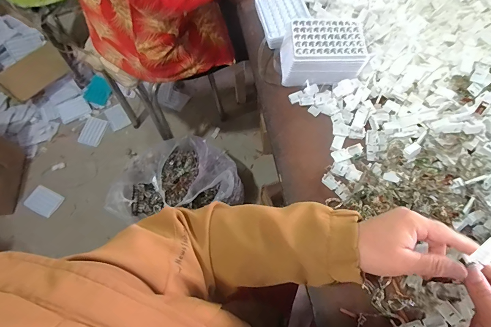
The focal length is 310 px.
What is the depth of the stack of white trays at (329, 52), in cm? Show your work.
Edges: (279, 52), (368, 52)
Actual size ~ 15.9 cm
Size in the image = 368 - 279 = 89 px
Depth = focal length * actual size / size in the image = 310 * 15.9 / 89 = 55.4 cm
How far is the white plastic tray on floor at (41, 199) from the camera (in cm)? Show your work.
Edges: (31, 192), (57, 209)
Actual size ~ 12.5 cm
Size in the image = sqrt((57 - 31)**2 + (209 - 192)**2) = 31 px
Depth = focal length * actual size / size in the image = 310 * 12.5 / 31 = 125.0 cm
